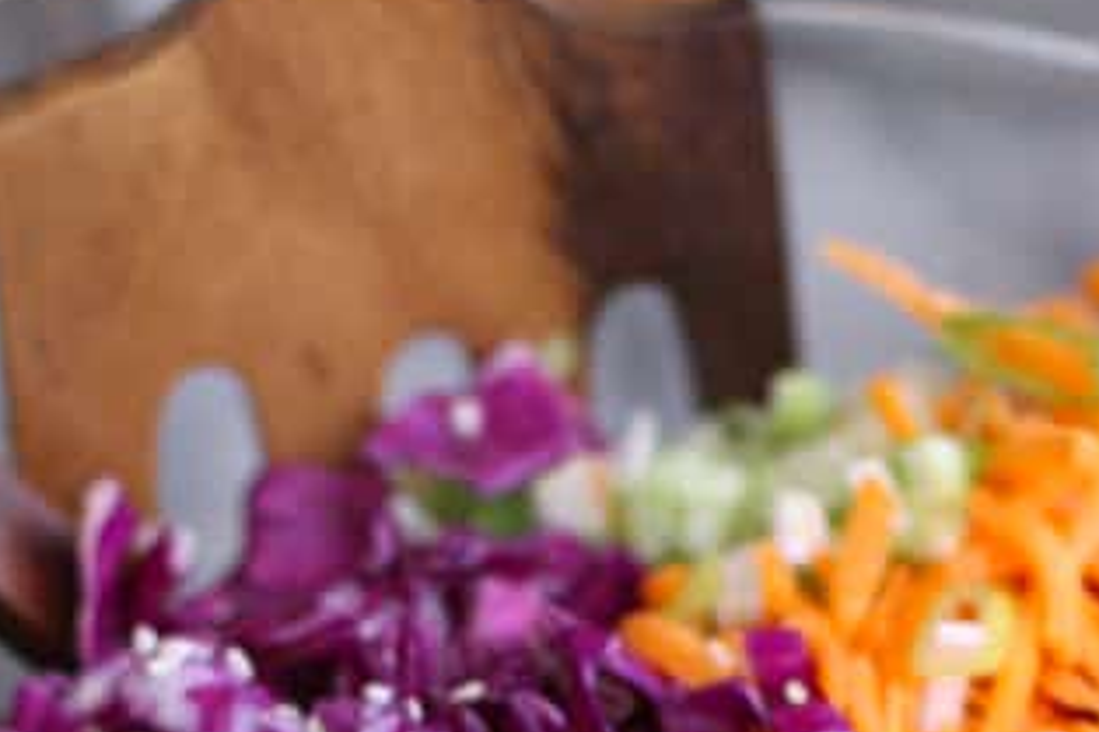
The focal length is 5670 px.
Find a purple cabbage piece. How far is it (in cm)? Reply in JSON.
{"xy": [488, 429], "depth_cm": 63.8}
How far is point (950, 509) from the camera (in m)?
0.616
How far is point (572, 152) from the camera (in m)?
0.647
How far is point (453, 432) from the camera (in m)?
0.638
